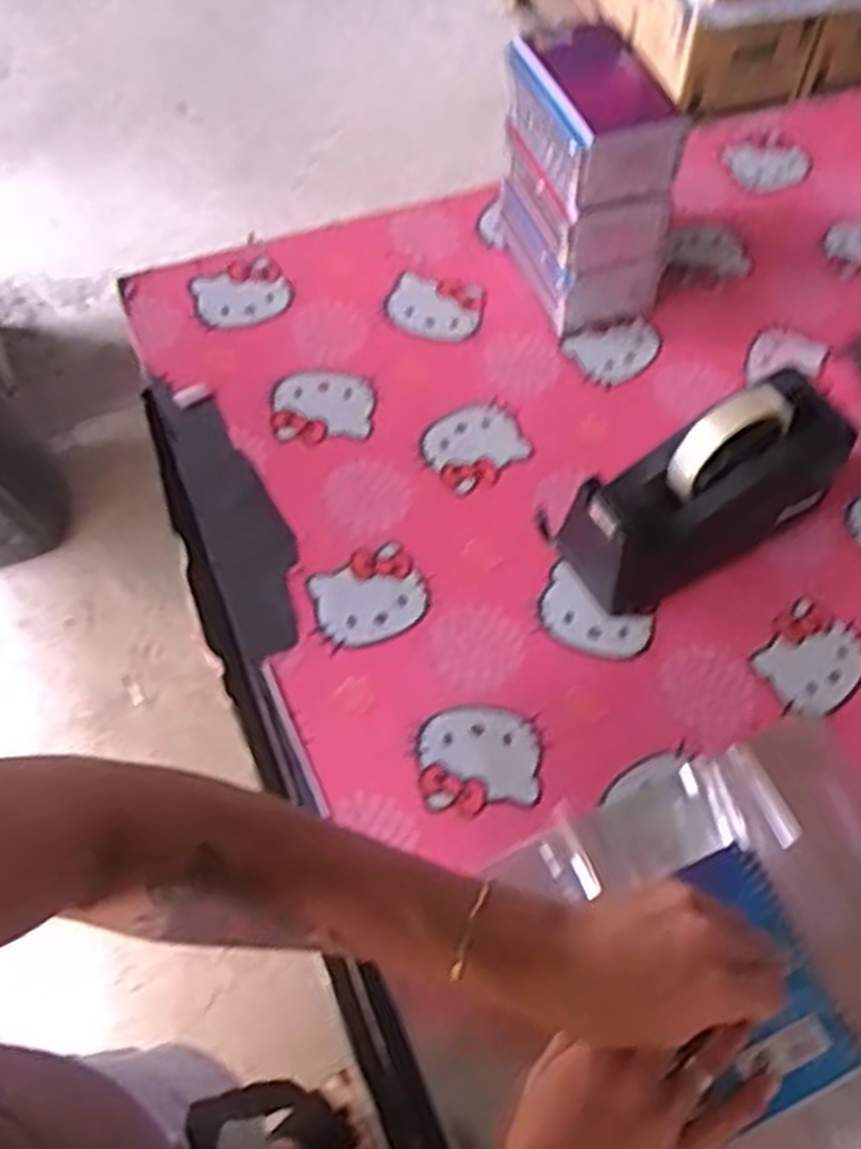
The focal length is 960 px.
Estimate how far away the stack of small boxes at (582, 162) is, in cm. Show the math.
Opposite edges: (595, 22), (582, 332)
Real size: about 24.8 cm
Apparent size = sqrt((595 - 582)^2 + (332 - 22)^2) = 310 px
Depth = focal length * real size / apparent size = 960 * 24.8 / 310 = 76.8 cm
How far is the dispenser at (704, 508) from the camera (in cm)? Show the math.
Opposite edges: (573, 576), (841, 411)
Real size: about 21.8 cm
Apparent size = sqrt((841 - 573)^2 + (576 - 411)^2) = 315 px
Depth = focal length * real size / apparent size = 960 * 21.8 / 315 = 66.4 cm
